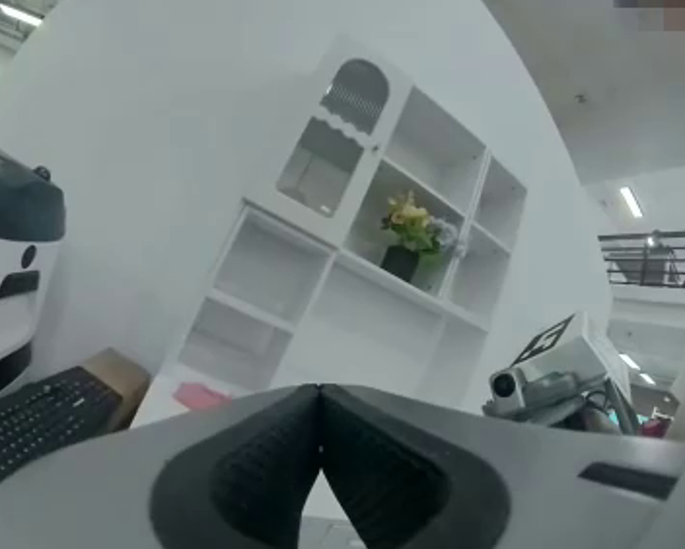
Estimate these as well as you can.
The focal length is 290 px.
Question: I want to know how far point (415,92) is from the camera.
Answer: Somewhere near 898 mm.

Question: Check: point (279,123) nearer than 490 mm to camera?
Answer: nope

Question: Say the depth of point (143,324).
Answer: Roughly 836 mm from the viewpoint.

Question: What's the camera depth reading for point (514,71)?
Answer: Depth: 1524 mm.

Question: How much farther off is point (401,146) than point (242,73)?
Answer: Just about 211 mm.

